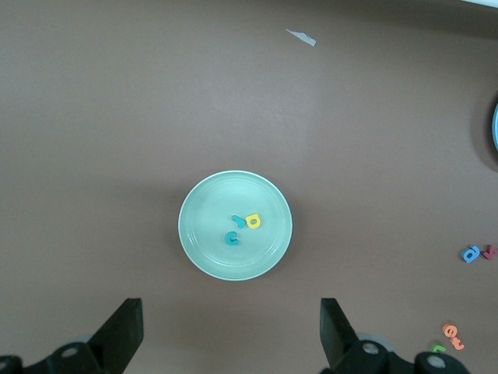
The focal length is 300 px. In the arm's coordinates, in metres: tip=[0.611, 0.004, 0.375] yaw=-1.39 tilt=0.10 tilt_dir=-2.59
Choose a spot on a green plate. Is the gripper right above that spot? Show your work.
Green plate: pixel (229, 194)
Where the gripper would land: (238, 188)
Gap right in the image ≈ -0.016 m
Gap up in the image ≈ -0.010 m
Image right, in the arm's axes = (cos(yaw), sin(yaw)) = (cos(-1.39), sin(-1.39)) = (0.180, -0.984)
Image up, in the arm's axes = (-sin(yaw), cos(yaw)) = (0.984, 0.180)
Move = gap right × image right + gap up × image up = -0.016 × (0.180, -0.984) + (-0.010) × (0.984, 0.180) = (-0.013, 0.014) m
New position = tip + move = (0.611, 0.004) + (-0.013, 0.014) = (0.598, 0.018) m
Length of the move = √((-0.013)² + 0.014²) = 0.019 m
Lined up (within 0.02 m)? 0.019 < 0.02, so yes
